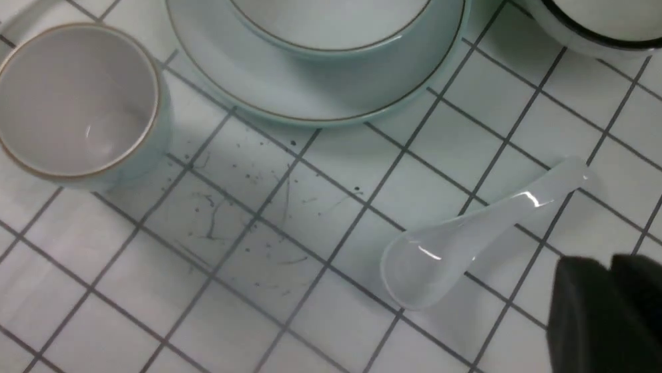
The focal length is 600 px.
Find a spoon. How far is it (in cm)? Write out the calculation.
Pixel: (480, 226)
Edge pixels: (386, 290), (576, 158)
Span in pixels = √((576 − 386)² + (290 − 158)²) = 231 px
True span ≈ 14.7 cm
Depth = focal length × true span / span in pixels = 600 × 14.7 / 231 = 38.2 cm
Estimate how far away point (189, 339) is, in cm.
32.5
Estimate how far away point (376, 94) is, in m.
0.367
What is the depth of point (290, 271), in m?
0.342
